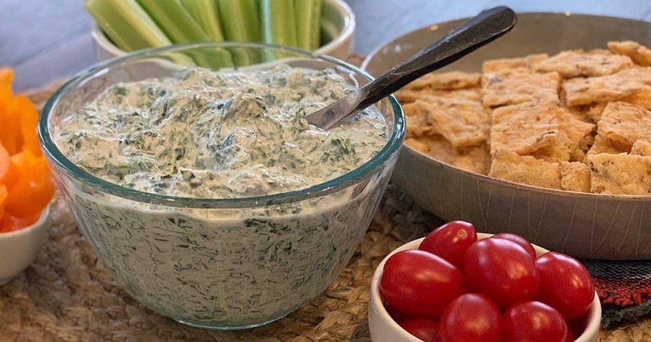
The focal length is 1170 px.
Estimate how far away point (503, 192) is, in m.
0.602
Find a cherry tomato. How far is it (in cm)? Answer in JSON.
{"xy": [421, 283], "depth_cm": 52.2}
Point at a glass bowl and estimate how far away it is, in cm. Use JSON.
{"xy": [220, 232], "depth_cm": 51.6}
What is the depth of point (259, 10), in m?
0.805
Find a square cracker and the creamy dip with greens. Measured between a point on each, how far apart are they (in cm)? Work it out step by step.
Square cracker: pixel (583, 63), depth: about 73.8 cm
Creamy dip with greens: pixel (223, 164), depth: about 54.2 cm
Offset in the image plane: about 22.0 cm
Depth offset = 73.8 - 54.2 = 19.6 cm
Straight-line distance = sqrt(offset in the image plane^2 + depth offset^2) = sqrt(22.0^2 + 19.6^2) = 29.5 cm
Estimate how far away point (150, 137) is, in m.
0.559
